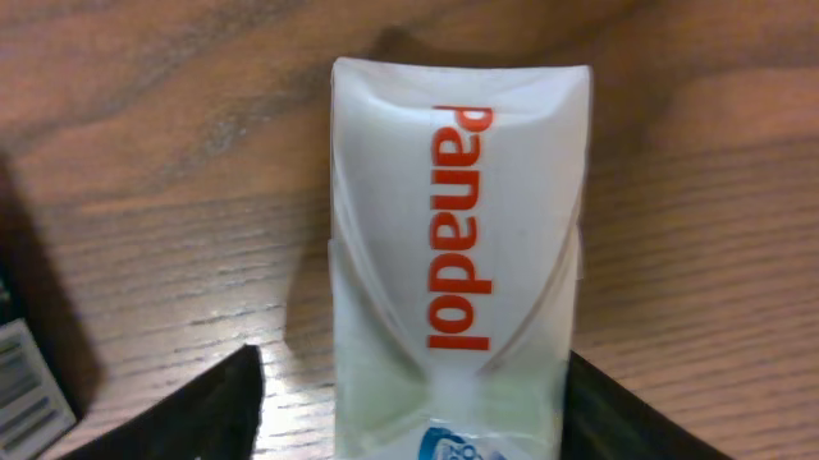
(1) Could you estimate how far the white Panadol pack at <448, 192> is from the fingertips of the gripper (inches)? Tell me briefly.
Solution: The fingertips are 1.8in from the white Panadol pack at <448, 192>.
